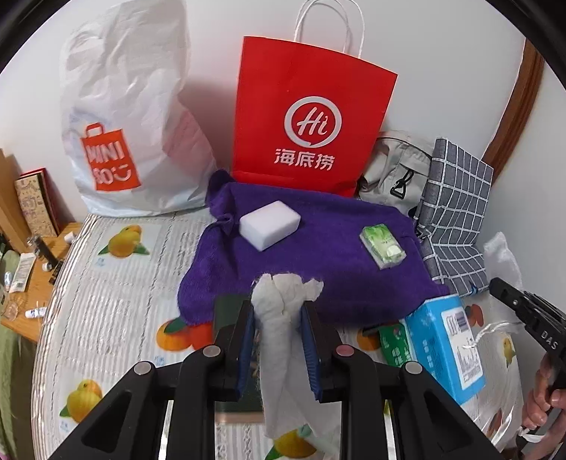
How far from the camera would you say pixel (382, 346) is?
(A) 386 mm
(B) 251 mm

(B)

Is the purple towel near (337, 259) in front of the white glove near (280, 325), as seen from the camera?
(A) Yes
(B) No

(B)

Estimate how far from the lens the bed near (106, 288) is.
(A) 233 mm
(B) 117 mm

(A)

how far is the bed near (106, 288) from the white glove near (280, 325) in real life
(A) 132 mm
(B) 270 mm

(B)

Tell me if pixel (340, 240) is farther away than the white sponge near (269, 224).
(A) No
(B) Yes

(B)

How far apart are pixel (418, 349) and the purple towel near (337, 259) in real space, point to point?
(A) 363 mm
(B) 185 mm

(B)

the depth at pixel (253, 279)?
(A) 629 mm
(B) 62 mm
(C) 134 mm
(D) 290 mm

(D)

